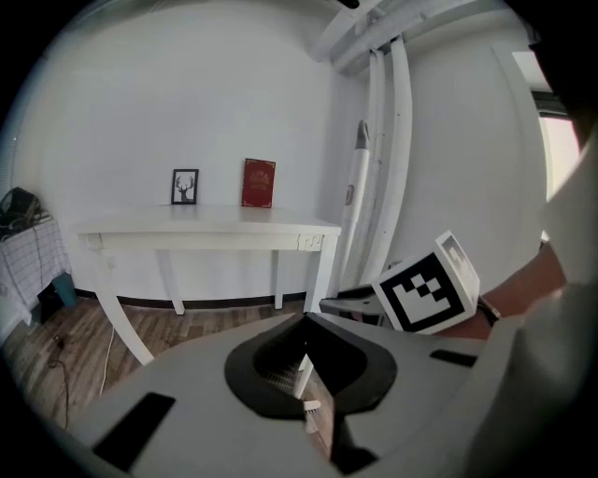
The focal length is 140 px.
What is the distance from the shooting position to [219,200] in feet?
2.345

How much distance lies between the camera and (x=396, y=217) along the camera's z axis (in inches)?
22.53

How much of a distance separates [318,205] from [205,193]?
0.709m

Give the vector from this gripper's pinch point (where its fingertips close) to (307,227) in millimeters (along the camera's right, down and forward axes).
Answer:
(8, -85, 222)

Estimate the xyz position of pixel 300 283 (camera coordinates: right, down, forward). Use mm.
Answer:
(-7, 341, 1090)

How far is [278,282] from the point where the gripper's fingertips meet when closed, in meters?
0.898

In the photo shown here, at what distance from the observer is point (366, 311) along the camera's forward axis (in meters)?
0.138

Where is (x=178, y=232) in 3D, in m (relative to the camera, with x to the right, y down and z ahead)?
(-0.251, -0.016, 0.236)

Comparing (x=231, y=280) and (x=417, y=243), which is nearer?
(x=417, y=243)

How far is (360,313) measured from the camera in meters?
0.143

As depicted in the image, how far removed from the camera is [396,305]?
3.69 inches

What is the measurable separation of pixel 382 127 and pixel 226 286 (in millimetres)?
1317

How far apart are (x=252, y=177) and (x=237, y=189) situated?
11.1 cm

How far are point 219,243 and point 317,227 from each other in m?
0.229

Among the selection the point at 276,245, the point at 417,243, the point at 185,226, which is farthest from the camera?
the point at 417,243

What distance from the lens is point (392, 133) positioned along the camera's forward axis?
50.4cm

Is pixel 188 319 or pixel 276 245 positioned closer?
pixel 276 245

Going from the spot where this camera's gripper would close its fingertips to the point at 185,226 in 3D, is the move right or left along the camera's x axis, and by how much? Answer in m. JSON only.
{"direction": "left", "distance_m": 0.234}

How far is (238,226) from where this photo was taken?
0.273m

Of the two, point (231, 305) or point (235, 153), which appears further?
point (231, 305)

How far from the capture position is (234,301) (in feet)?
3.000

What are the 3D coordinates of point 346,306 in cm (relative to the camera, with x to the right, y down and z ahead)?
(5.6, 8.4, 16.4)

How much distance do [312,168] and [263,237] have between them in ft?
2.418

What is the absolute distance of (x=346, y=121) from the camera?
837mm

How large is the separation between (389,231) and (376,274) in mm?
227

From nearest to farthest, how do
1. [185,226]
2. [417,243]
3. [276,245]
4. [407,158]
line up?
[185,226], [276,245], [407,158], [417,243]

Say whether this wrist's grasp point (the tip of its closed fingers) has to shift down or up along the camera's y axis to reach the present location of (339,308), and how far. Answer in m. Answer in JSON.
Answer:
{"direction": "down", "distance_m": 0.035}
